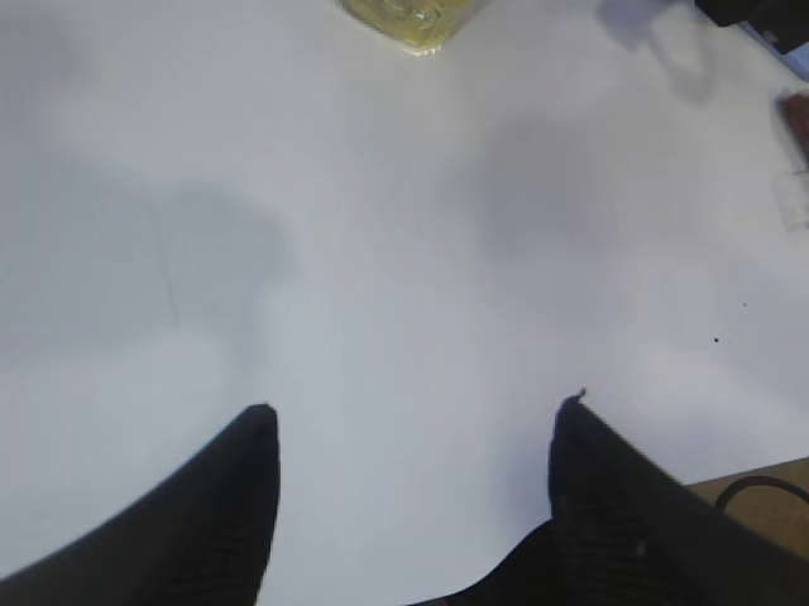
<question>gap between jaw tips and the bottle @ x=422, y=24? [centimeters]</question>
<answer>22.4</answer>
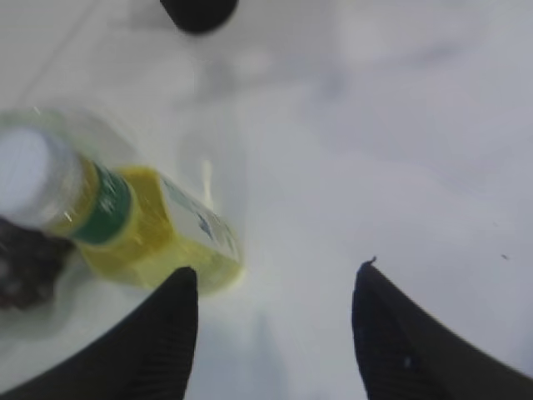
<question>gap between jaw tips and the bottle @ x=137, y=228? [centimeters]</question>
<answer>12.8</answer>
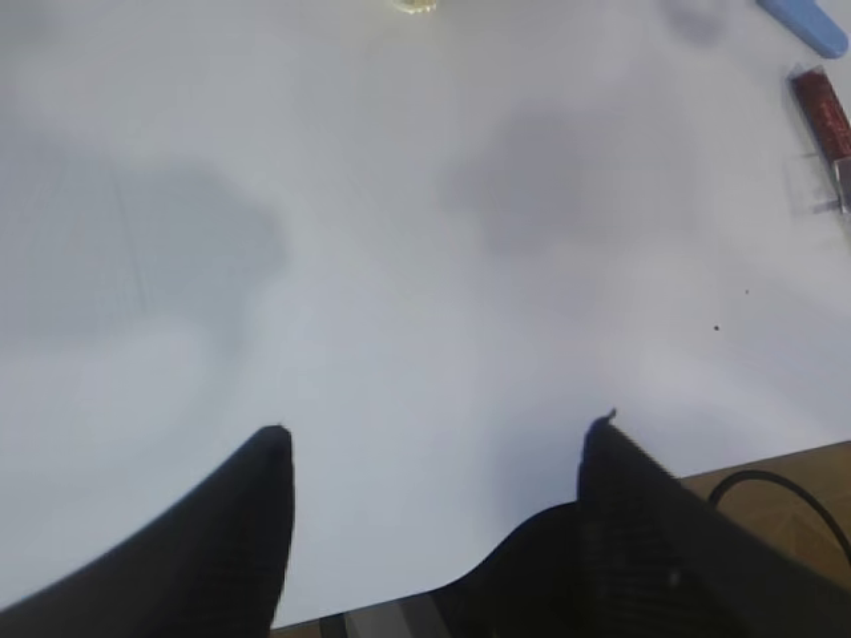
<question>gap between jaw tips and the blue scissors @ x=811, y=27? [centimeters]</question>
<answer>32.7</answer>
